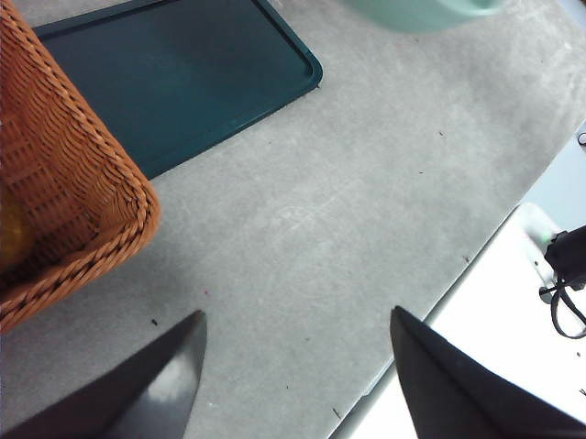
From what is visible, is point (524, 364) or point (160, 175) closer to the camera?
point (160, 175)

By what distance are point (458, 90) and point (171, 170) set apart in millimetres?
404

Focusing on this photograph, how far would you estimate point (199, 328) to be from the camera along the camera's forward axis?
0.371ft

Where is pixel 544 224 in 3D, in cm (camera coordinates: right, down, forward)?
(31.0, 0.6, 51.2)

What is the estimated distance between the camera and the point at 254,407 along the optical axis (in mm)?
313

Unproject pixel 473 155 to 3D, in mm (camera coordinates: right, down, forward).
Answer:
(225, -80, 517)

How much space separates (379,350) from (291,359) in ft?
0.275

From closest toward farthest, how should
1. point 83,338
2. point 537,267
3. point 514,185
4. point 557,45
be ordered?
point 83,338
point 537,267
point 514,185
point 557,45

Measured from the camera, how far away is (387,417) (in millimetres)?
344

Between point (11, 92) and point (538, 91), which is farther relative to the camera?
point (538, 91)

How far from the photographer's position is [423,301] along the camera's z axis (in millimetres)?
405

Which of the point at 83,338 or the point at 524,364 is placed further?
the point at 524,364

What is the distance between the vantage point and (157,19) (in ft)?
1.361

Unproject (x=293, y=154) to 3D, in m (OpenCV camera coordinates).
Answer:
(0.001, -0.065, 0.416)

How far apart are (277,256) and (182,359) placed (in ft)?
0.875

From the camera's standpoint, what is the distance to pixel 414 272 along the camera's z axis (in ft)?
1.362

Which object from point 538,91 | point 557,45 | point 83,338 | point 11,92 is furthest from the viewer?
point 557,45

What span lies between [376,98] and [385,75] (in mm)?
43

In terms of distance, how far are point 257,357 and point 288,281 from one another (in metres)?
0.068

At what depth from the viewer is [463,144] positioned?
0.519 m

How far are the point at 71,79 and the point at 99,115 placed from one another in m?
0.040

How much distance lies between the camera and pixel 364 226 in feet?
1.359

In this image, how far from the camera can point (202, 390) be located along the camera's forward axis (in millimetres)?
304
